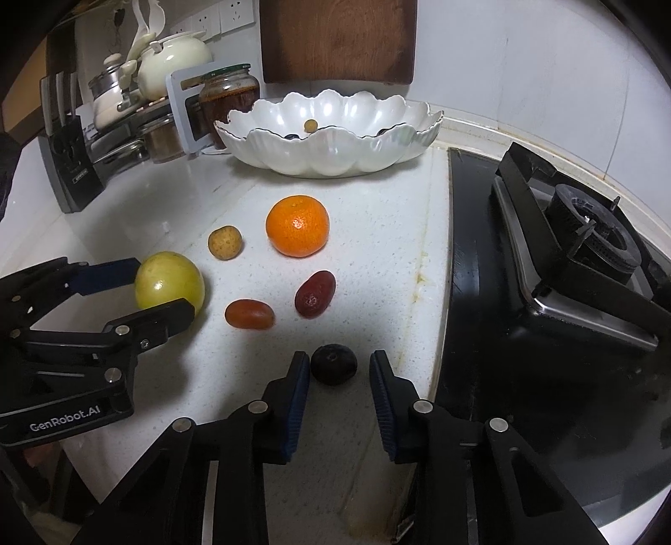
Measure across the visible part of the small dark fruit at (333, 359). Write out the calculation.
Actual span ≈ 2.1 cm
Edge pixels: (333, 343), (333, 385)
Apparent span = 385 - 343 = 42 px
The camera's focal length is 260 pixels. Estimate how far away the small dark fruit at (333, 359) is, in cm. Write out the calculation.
Distance from the camera = focal length * actual span / apparent span = 260 * 2.1 / 42 = 13.0 cm
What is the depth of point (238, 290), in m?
0.166
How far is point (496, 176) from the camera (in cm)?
25.6
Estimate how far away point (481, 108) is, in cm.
30.5
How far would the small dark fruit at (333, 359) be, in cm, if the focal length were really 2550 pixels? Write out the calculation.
Distance from the camera = focal length * actual span / apparent span = 2550 * 2.1 / 42 = 127.5 cm
